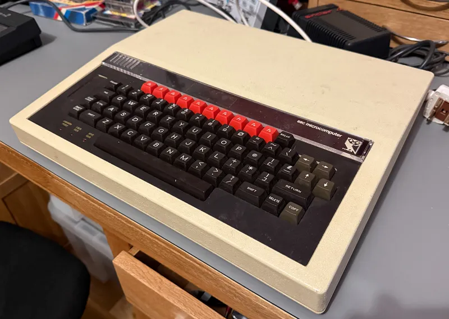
**What is the distance between the camera and the computer keyboard at (x=236, y=142), in inches? Digits only.**
23.4

**What is the distance between the camera and the black power adapter at (x=342, y=30), in inches? Digits only.**
29.4

**What is the distance between the camera and the keyboard key at (x=155, y=167), in inches? Digits only.**
22.8

**What is the distance between the camera and the spot at (x=55, y=49), in inches? Digits only.**
33.4

**What is the distance between the camera and the spot at (x=123, y=174), in inches? Digits only.**
23.0

**What is the distance between the camera and the spot at (x=445, y=271), in inches? Digits only.**
20.3

